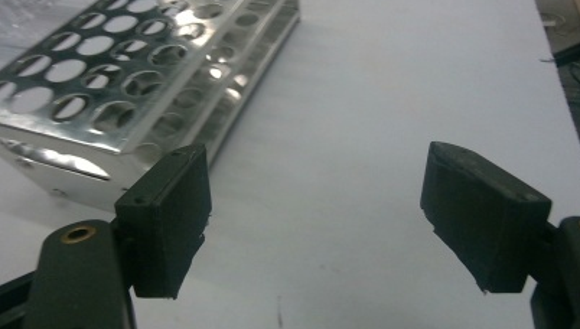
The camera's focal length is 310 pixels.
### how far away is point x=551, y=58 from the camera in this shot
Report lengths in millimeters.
about 256 mm

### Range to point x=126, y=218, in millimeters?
about 69 mm

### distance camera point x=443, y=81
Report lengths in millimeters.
about 249 mm

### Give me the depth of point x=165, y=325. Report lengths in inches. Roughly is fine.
about 6 in

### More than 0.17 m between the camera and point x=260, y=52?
yep

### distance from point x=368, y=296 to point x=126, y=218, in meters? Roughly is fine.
about 0.13 m

